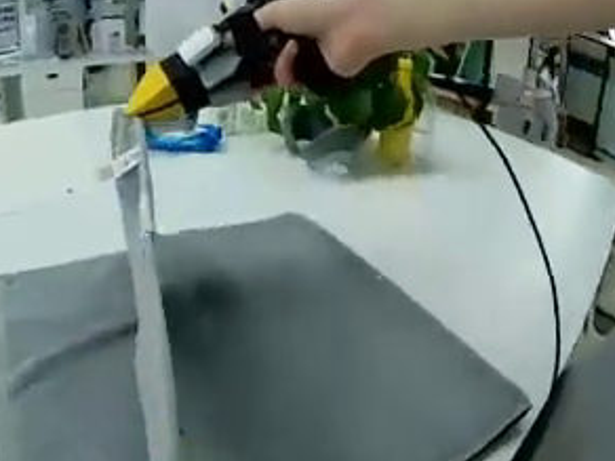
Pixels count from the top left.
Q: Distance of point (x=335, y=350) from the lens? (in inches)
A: 13.5 in
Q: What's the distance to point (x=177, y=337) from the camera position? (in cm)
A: 32.5 cm
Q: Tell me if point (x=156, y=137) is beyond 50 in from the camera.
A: No
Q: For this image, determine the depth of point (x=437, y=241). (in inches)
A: 22.6 in
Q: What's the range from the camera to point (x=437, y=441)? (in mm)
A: 274 mm
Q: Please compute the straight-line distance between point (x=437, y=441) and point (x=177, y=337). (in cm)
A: 20.9 cm
